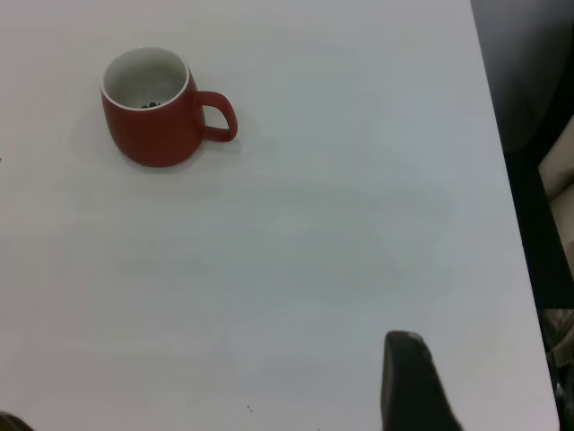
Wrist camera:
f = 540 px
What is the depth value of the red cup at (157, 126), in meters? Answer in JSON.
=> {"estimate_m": 0.501}
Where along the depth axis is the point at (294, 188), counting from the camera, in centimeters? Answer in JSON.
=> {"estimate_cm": 55.2}
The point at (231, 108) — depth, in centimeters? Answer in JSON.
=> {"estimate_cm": 54.2}
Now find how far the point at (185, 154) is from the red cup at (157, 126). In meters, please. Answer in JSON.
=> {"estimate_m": 0.058}
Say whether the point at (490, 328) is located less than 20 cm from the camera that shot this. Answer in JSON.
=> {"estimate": false}
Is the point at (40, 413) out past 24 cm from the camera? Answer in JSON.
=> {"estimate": true}
